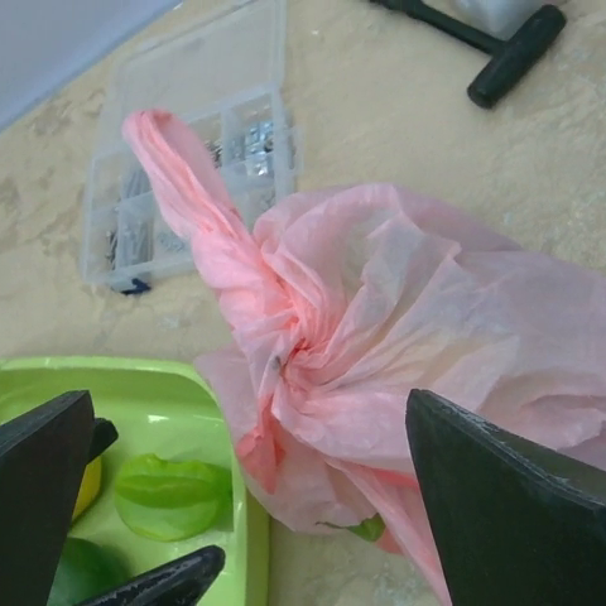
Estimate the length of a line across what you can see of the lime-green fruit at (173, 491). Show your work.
True size ≈ 5.2 cm
Edge pixels: (173, 460), (173, 540)
Apparent size = 540 − 460 = 80 px
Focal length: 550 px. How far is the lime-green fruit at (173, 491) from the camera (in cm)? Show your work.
Distance from the camera = focal length × true size / apparent size = 550 × 5.2 / 80 = 35.8 cm
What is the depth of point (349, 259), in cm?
25.8
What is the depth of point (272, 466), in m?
0.254
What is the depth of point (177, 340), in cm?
45.9
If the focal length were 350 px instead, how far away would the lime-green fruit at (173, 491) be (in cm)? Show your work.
Distance from the camera = focal length × true size / apparent size = 350 × 5.2 / 80 = 22.8 cm
